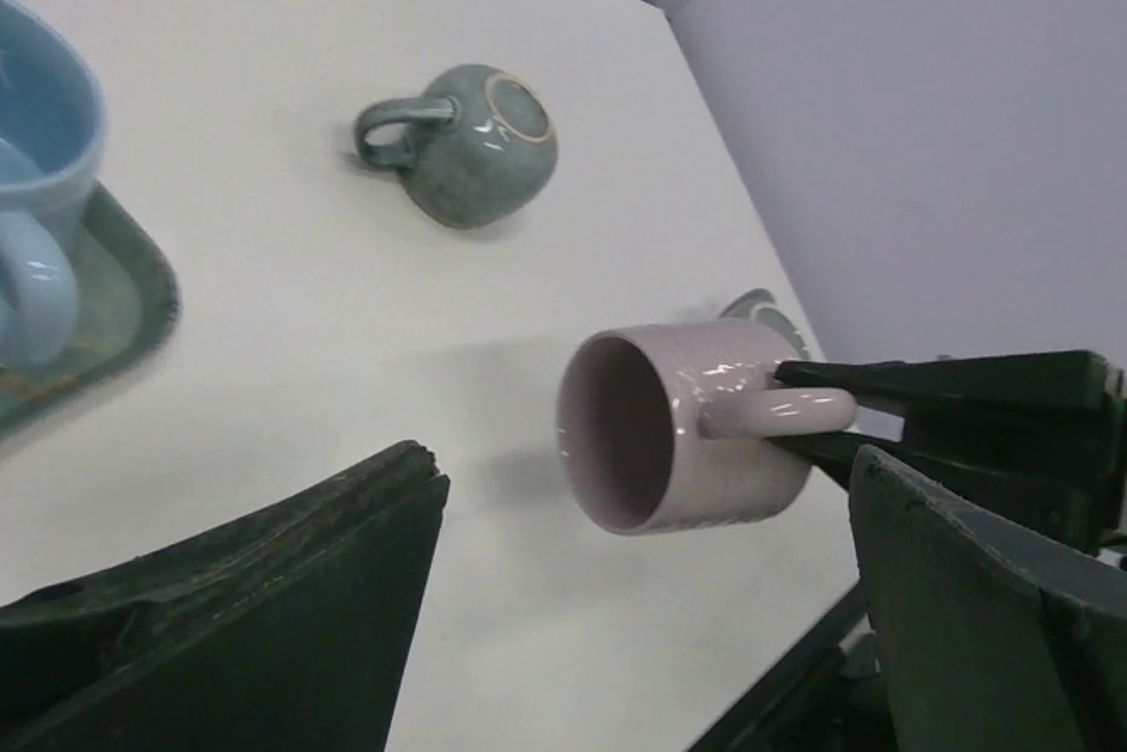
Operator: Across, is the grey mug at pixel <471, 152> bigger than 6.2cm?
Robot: yes
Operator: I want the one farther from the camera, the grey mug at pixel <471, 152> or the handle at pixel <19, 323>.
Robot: grey mug
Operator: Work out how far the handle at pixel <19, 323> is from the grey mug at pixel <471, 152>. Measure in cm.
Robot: 25.2
